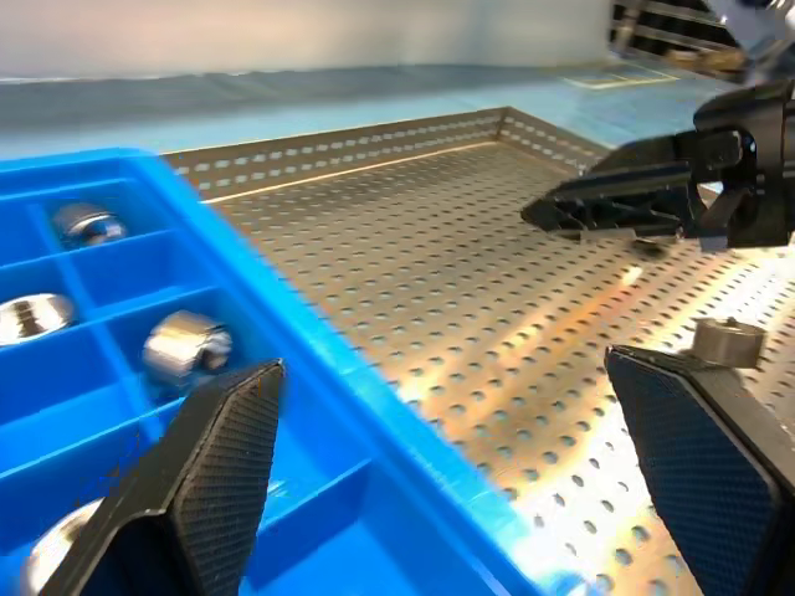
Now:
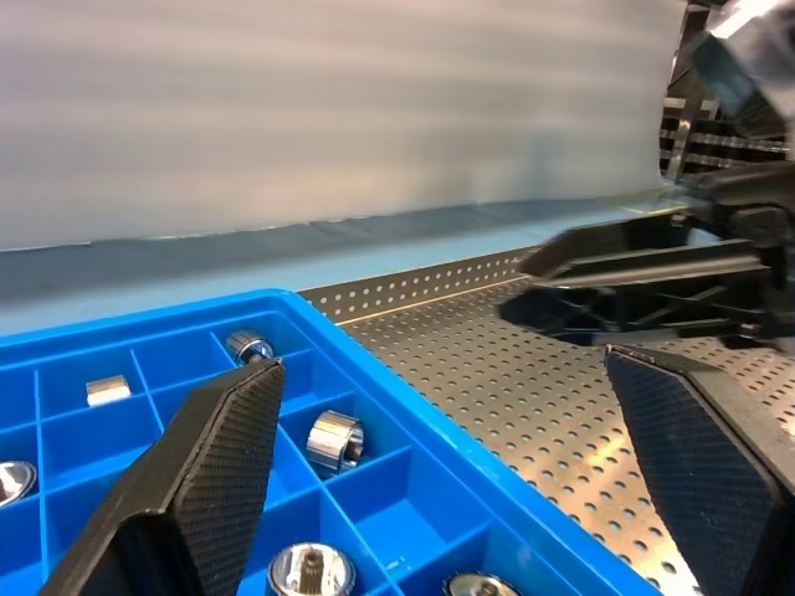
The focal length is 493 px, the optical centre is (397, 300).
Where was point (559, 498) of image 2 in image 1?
[466, 404]
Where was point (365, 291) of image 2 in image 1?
[258, 157]
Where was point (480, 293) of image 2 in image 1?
[400, 166]
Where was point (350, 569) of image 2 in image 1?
hidden
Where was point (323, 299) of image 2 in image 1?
[202, 166]
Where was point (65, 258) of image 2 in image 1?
out of view
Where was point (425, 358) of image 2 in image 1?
[326, 240]
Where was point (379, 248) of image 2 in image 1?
[286, 110]
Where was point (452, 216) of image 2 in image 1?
[377, 77]
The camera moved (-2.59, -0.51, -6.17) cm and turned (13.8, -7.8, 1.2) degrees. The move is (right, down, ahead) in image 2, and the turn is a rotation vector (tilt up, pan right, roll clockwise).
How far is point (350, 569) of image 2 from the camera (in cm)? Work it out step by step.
Match in image 1: hidden, so can't triangulate
Depth ≈ 19.9 cm
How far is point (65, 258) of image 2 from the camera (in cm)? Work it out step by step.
Match in image 1: out of view, so can't triangulate
Depth ≈ 56.8 cm
